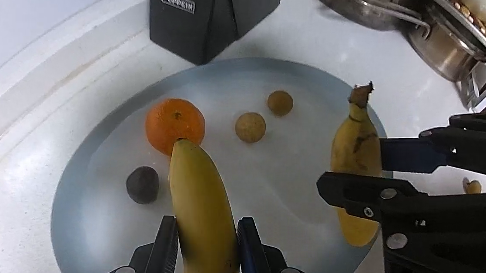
If the true camera distance of the yellow banana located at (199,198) were mistakenly recorded as the distance of the dark small fruit located at (144,182), would the recorded value for the dark small fruit located at (144,182) be too high or too low?
Answer: too low
Suppose a cable pulls the dark small fruit located at (144,182) and the yellow banana toward the lens at the same speed. Does the yellow banana arrive first?
Answer: yes
If you stood where the camera is, facing the same way, which way, right or left, would you turn your head to look straight at the dark small fruit located at (144,182)?
Answer: left
